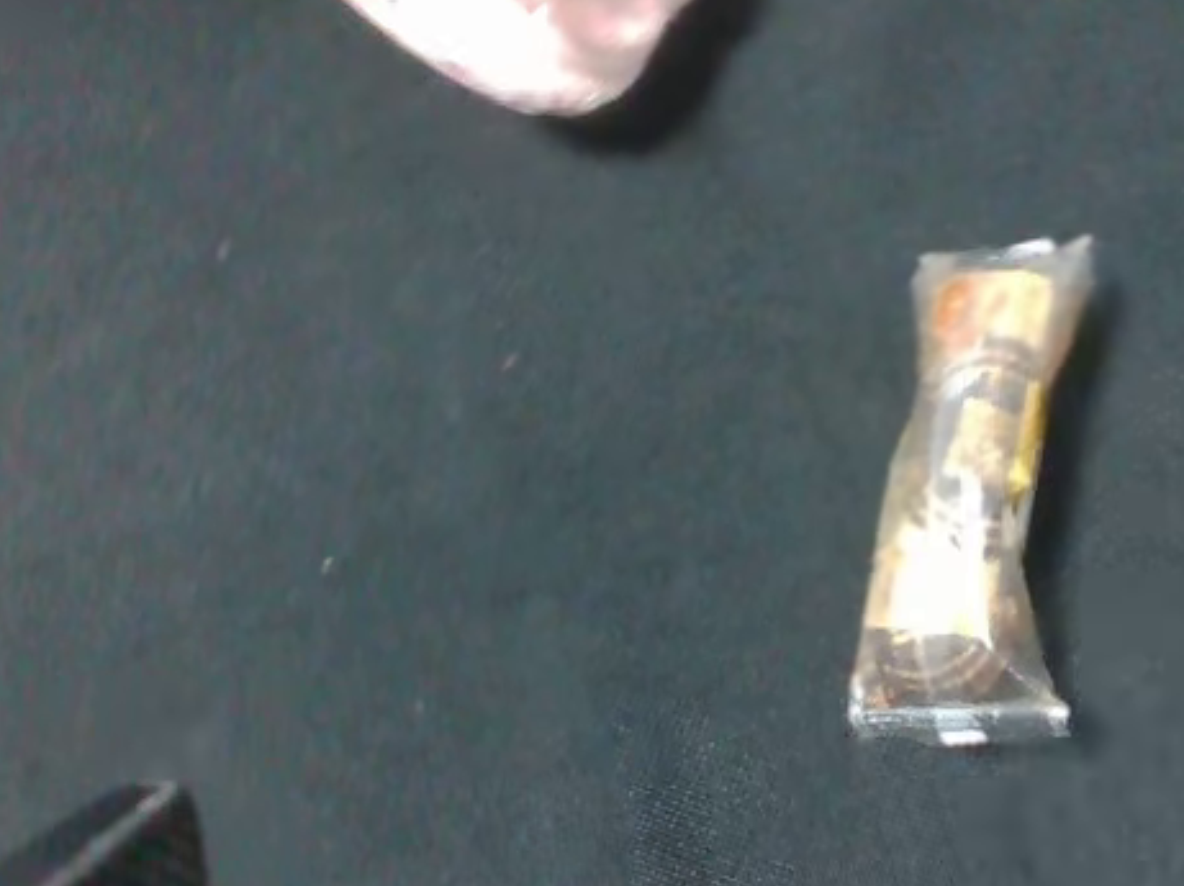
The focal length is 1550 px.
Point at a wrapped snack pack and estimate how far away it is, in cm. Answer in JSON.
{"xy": [972, 494], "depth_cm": 38.4}
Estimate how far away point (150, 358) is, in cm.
43.9
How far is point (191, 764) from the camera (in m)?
0.408
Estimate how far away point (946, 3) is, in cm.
45.7
